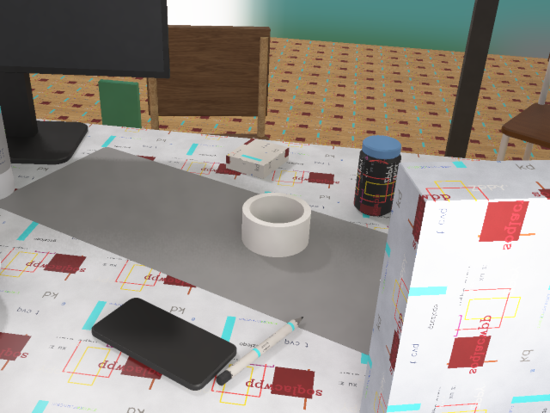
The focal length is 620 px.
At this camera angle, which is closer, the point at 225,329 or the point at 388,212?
the point at 225,329

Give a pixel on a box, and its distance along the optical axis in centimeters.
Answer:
[257, 157], 105.3 centimeters

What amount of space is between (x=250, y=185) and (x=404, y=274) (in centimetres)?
57.4

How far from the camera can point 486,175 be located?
0.462 m

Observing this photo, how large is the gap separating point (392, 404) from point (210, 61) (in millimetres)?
1761

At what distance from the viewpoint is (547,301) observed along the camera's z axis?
1.586ft

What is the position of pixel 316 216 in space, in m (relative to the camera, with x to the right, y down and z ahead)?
(0.063, 0.015, 0.942)

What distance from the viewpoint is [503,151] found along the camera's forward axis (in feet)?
8.165

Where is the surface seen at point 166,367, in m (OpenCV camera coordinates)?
(-0.113, 0.167, 0.645)

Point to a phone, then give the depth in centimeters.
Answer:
(165, 342), 67.7 centimeters

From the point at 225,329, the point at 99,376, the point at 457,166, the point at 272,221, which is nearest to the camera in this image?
the point at 457,166

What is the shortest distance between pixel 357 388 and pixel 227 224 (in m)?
0.348

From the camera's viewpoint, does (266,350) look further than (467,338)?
Yes

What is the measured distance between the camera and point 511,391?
53.1cm

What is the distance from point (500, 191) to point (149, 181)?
68.1 cm

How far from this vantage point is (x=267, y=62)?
214.1 centimetres

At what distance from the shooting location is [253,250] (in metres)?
0.851

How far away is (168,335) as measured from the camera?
687 millimetres

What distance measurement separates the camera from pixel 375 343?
0.552 metres

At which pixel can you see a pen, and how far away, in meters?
[257,352], 0.668 meters
